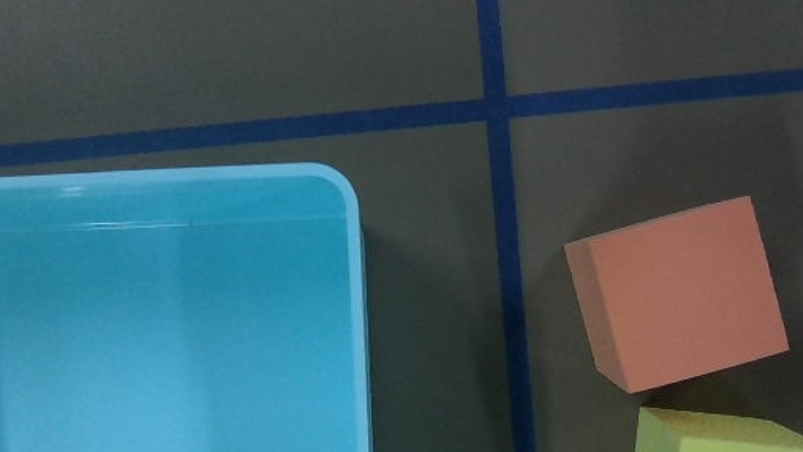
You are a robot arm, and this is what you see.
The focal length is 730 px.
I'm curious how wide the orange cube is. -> The width of the orange cube is 7.4 cm.
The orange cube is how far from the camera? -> In this image, the depth of the orange cube is roughly 27.6 cm.
